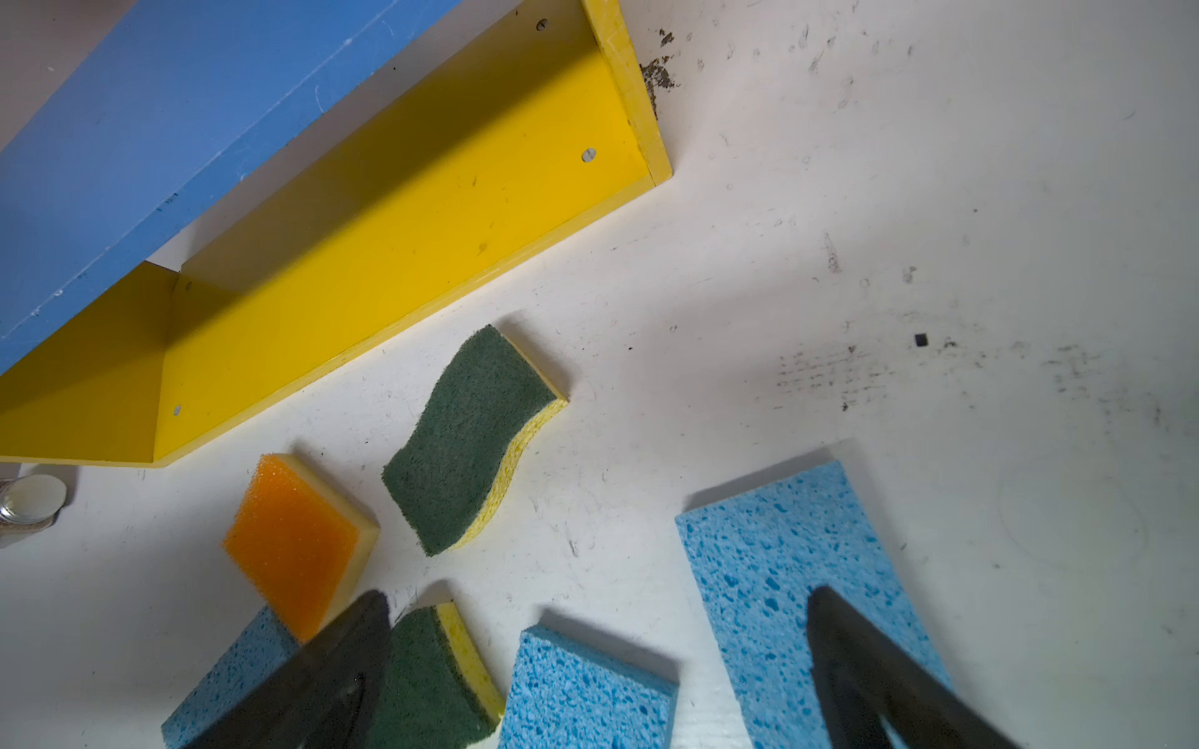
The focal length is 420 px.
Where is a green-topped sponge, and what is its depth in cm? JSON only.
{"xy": [447, 477], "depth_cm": 23.8}
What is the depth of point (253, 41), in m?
0.179
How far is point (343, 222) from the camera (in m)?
0.350
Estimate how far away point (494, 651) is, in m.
0.227
